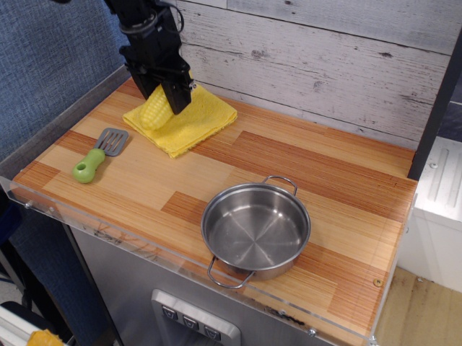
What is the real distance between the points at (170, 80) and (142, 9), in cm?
7.6
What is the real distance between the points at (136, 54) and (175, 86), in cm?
5.4
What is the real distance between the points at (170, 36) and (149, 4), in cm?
4.4
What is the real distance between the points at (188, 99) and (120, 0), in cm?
13.4
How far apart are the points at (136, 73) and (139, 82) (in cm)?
1.3
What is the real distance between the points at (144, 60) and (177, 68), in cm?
4.1
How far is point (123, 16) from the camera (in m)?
0.42
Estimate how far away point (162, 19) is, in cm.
44.4
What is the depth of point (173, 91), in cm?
47.0
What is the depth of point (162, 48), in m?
0.46
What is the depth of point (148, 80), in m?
0.51
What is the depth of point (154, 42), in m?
0.45
